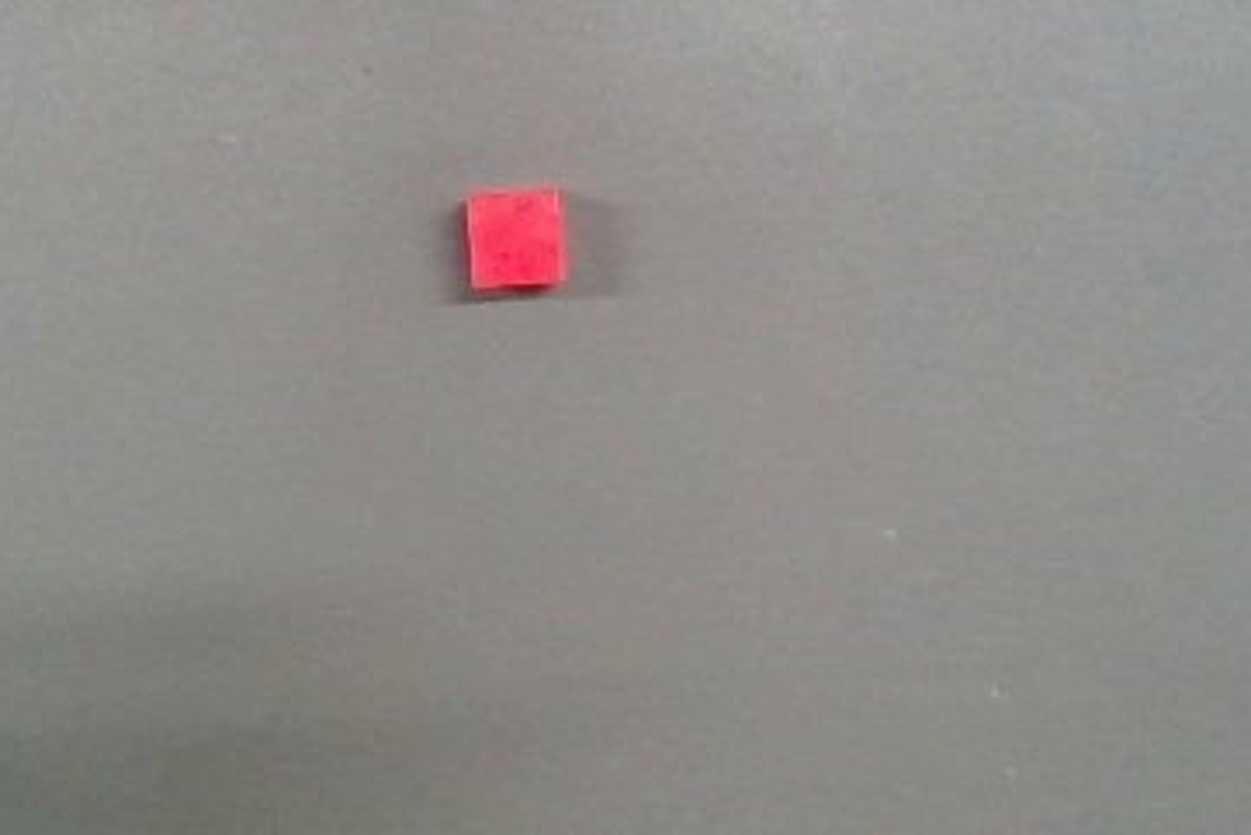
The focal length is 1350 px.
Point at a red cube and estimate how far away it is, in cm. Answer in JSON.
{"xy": [514, 226], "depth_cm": 51.9}
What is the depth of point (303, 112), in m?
0.539
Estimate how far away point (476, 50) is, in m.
0.535
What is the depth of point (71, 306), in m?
0.552
